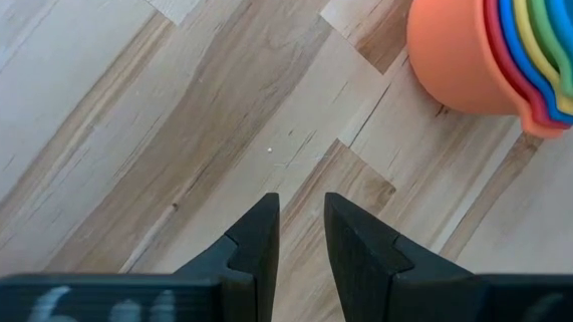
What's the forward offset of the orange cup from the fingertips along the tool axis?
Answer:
40 mm.
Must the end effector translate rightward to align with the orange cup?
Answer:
Yes.
